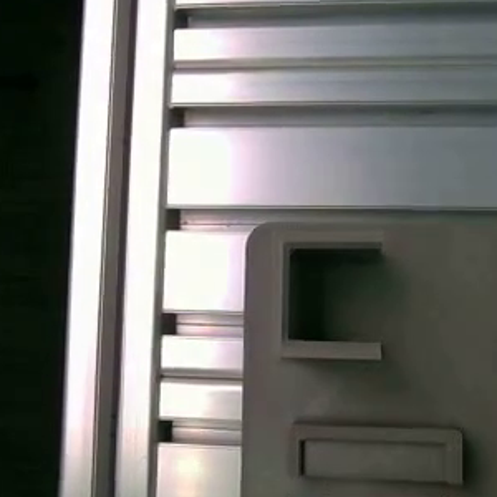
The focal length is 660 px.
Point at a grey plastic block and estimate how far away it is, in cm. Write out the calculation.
Location: (325, 451)
Endpoints: (293, 450), (461, 457)
Span in pixels = sqrt((461 - 293)^2 + (457 - 450)^2) = 168 px
Actual span: about 5.6 cm
Depth = focal length * actual span / span in pixels = 660 * 5.6 / 168 = 22.0 cm
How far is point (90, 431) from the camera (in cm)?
24.5
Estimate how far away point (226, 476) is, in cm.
23.9
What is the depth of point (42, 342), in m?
1.118
